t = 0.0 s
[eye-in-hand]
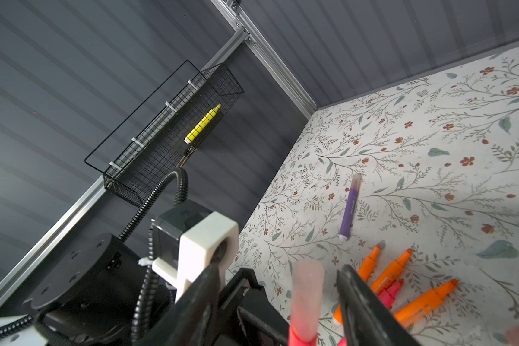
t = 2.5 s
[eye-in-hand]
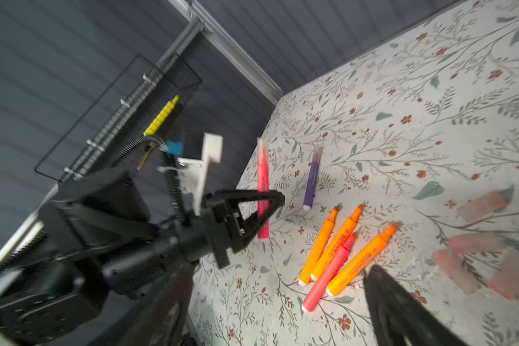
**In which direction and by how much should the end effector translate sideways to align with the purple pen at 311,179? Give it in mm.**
right: 58 mm

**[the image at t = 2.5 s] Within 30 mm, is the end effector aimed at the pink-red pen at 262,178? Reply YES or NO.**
NO

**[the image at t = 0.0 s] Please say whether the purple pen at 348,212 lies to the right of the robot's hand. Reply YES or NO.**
YES

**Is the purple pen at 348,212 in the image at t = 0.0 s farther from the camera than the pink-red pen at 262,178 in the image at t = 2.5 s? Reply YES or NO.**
YES

